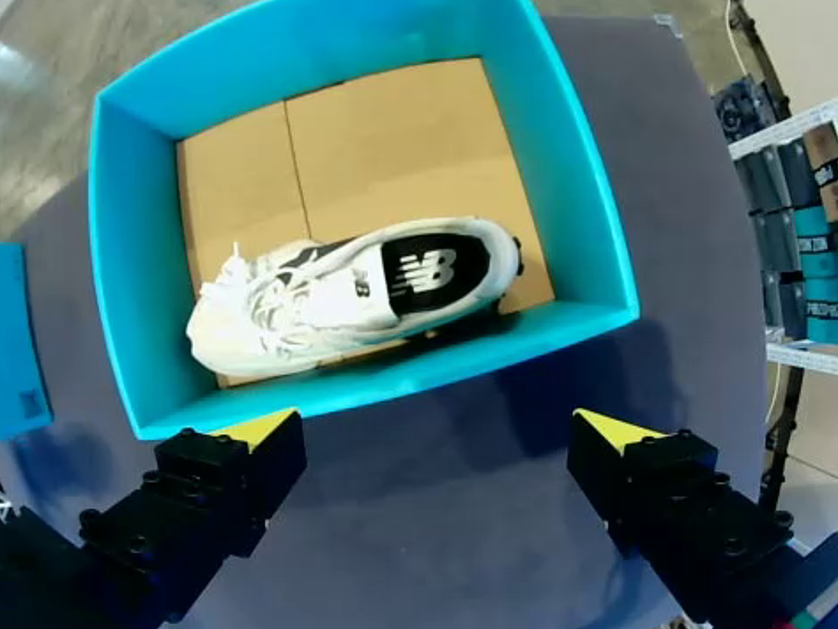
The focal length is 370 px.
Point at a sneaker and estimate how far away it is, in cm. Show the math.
Location: (281, 313)
Edges: (346, 241), (361, 346)
Size in the image = √((361 - 346)² + (346 - 241)²) = 106 px
Actual size ≈ 7.0 cm
Distance = focal length × actual size / size in the image = 370 × 7.0 / 106 = 24.4 cm
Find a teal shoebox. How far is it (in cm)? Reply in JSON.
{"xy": [356, 23], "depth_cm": 25.8}
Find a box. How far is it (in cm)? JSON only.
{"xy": [356, 156], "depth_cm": 33.9}
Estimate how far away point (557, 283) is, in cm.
32.8
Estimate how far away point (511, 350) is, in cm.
20.7
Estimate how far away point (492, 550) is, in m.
0.345
